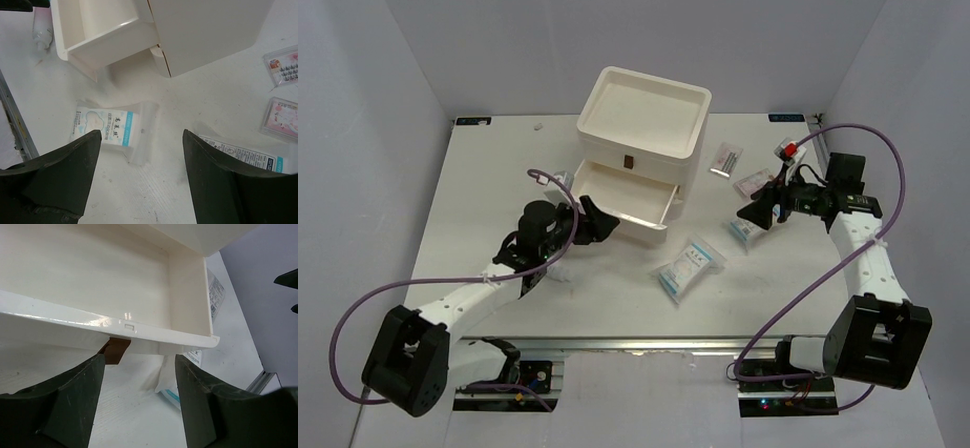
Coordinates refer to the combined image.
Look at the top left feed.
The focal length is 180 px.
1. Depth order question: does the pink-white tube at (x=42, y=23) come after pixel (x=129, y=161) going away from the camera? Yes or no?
yes
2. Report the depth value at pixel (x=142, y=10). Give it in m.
Looks like 0.221 m.
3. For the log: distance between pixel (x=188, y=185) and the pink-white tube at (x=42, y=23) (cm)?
50.1 cm or so.
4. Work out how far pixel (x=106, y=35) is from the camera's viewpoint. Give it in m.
Looks like 0.248 m.
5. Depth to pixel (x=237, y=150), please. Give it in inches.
That's 10.1 in.
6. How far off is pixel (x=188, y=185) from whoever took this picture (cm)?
Depth: 30.4 cm.
